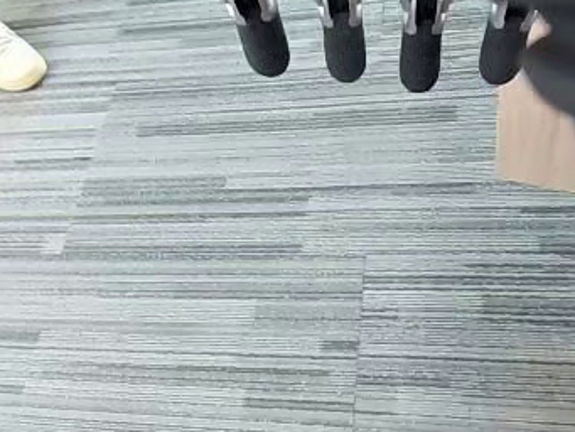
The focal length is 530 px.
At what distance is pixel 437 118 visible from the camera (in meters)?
0.684

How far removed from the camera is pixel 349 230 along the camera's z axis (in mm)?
656

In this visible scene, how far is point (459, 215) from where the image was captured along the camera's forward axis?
61.8 cm

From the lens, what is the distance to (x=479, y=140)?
0.652 meters

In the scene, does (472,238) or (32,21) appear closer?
(472,238)

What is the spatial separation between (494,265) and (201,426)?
373 millimetres

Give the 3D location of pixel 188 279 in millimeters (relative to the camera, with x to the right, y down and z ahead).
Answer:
(-124, 79, 699)

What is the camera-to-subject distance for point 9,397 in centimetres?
71.0

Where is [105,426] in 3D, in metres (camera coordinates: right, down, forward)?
(-0.204, 0.239, 0.652)

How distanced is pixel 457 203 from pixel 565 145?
16.3 centimetres

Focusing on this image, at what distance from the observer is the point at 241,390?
0.616m

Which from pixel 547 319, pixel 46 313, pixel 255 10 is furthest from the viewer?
pixel 46 313

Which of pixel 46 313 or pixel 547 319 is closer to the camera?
pixel 547 319

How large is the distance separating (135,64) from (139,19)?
101 millimetres

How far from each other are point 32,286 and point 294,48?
0.499 m

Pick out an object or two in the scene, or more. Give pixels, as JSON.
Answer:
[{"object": "grey striped floor", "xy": [142, 311]}]

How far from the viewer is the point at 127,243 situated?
29.67 inches

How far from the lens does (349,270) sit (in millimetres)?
633
